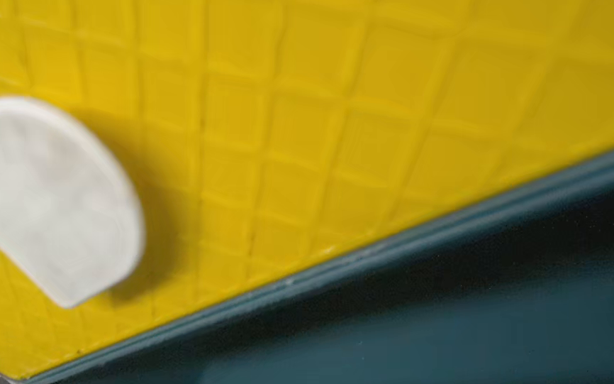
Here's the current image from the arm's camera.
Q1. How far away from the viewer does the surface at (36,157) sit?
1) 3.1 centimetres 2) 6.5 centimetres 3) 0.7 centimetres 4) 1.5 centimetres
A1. 2)

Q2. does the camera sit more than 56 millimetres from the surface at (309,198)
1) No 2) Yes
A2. 2)

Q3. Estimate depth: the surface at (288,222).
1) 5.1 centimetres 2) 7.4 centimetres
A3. 2)

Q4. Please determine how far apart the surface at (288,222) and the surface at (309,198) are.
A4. 0.5 centimetres

